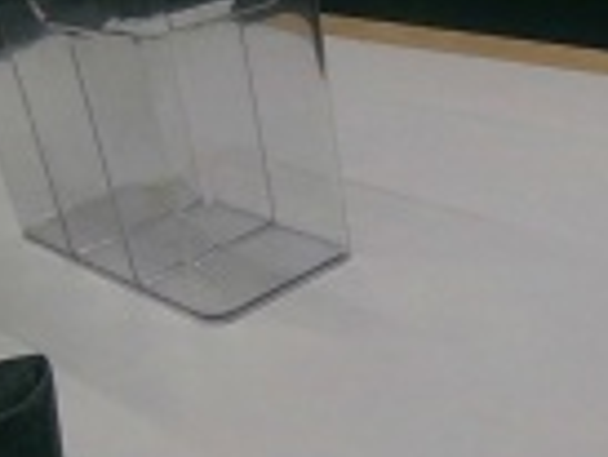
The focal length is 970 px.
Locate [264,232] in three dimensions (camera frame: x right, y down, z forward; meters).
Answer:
(-0.011, 0.002, 0.300)

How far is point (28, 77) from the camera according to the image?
31.7 centimetres

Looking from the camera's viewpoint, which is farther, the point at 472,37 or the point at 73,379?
the point at 472,37

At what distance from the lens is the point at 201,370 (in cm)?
27.2

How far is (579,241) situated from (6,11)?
0.629ft

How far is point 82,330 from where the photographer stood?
12.00 inches

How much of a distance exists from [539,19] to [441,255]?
4.847 feet

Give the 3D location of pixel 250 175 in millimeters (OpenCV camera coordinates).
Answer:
(-15, -15, 292)

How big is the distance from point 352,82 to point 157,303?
229 millimetres

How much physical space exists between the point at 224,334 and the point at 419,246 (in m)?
0.077

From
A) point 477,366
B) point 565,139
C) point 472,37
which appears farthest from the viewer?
point 472,37

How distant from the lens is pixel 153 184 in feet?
0.933

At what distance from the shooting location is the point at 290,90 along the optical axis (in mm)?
293

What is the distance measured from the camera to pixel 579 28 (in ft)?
5.531

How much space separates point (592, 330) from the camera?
262 millimetres

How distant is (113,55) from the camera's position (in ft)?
0.892

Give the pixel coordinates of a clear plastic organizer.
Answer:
(157,108)
